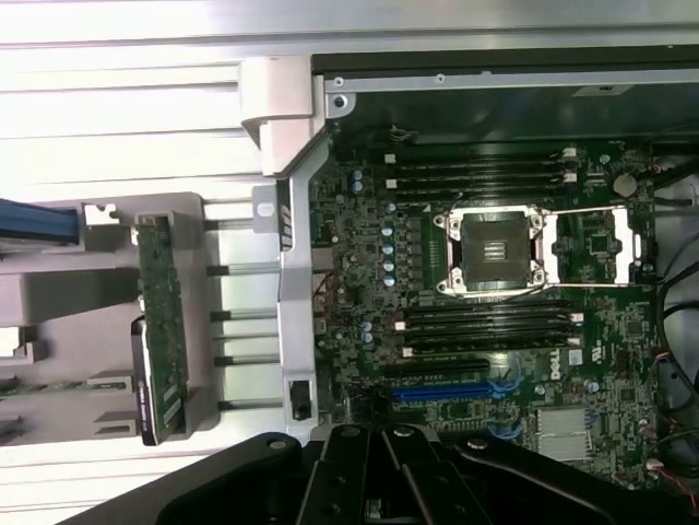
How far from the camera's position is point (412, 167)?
1.167 feet

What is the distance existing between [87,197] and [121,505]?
36.5cm

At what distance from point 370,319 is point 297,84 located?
0.684 ft

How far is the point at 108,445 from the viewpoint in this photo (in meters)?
0.38

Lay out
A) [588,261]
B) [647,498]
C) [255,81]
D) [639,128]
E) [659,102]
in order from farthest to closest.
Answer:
[588,261] → [639,128] → [659,102] → [255,81] → [647,498]

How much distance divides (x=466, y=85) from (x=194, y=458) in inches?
14.34

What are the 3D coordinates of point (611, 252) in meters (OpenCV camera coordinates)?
(0.214, -0.013, 0.347)

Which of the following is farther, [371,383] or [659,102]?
[371,383]

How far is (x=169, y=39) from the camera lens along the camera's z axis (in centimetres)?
37.0

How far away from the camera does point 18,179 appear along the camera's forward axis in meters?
0.37

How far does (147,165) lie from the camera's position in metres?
0.37

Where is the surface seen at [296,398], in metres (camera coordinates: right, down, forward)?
(-0.026, 0.065, 0.212)

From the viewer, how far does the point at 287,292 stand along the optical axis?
21.3 centimetres

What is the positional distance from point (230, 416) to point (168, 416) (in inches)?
2.92

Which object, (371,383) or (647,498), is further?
(371,383)

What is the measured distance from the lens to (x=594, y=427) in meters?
0.37

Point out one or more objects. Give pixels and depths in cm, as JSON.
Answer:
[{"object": "open CPU socket", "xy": [492, 252], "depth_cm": 36.2}, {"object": "gpu", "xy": [161, 328], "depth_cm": 31.1}, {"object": "green motherboard", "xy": [360, 252], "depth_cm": 36.0}]

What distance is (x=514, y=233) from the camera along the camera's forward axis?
361 millimetres
